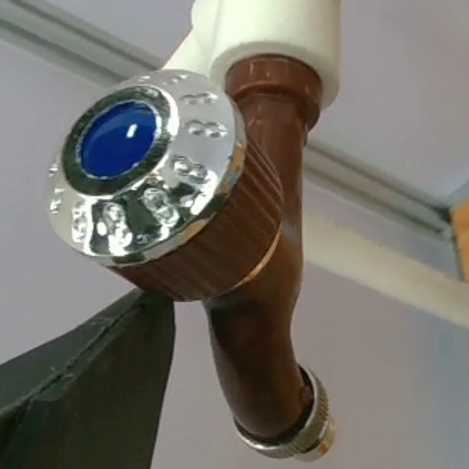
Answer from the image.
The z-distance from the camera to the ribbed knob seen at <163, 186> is 11.5 centimetres.
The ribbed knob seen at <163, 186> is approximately 4.5 centimetres in width.
